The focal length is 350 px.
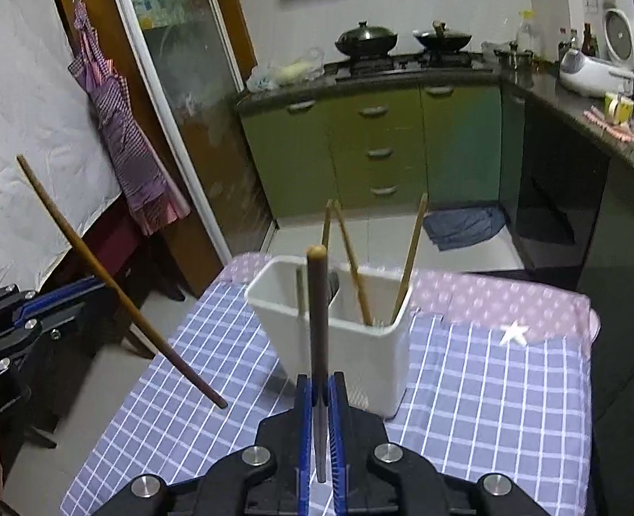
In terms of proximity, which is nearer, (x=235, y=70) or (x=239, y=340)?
(x=239, y=340)

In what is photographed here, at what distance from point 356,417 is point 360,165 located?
1.768 metres

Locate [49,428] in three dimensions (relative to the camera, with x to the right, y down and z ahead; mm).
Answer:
(-1357, 802, 1228)

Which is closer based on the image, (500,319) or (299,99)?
(500,319)

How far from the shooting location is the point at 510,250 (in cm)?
158.8

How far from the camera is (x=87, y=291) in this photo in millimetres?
150

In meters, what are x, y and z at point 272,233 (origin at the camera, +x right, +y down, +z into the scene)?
(-0.264, -0.146, 2.076)

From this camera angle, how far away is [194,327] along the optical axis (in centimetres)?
53.8

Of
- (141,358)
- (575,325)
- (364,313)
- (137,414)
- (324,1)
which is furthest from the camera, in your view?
(324,1)

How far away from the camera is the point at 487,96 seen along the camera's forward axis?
140.9 cm

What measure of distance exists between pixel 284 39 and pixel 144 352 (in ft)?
6.242

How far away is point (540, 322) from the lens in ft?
1.312

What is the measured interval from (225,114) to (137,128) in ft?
1.886

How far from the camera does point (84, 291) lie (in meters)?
0.150

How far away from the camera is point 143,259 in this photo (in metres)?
1.585

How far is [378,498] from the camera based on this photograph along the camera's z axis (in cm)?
6.5

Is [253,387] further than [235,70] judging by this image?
No

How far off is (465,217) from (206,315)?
1650 mm

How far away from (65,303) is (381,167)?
1750 mm

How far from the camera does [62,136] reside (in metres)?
0.945

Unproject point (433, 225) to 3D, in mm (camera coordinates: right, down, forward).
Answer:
(624, -187, 1828)

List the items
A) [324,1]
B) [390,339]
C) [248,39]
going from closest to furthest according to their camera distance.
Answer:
1. [390,339]
2. [324,1]
3. [248,39]

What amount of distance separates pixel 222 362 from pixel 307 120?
143.1 centimetres
